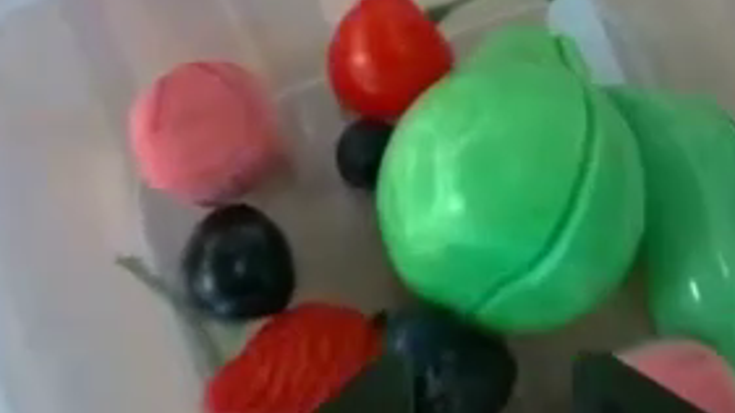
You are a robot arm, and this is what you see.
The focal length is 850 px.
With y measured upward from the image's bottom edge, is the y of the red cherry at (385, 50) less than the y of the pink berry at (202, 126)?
no
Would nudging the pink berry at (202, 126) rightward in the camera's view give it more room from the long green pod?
no
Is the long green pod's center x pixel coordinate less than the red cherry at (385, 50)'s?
no
